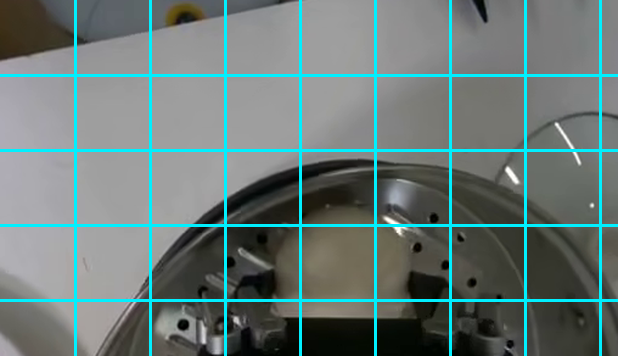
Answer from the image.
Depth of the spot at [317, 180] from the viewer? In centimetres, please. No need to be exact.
21 cm

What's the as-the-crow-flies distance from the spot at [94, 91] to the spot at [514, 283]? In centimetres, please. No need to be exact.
38 cm

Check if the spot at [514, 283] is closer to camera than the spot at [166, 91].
yes

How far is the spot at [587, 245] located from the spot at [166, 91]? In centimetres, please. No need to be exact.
49 cm

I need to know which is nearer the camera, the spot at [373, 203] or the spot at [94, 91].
the spot at [373, 203]

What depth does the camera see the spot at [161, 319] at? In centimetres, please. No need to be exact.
23 cm

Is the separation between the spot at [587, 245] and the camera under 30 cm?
no

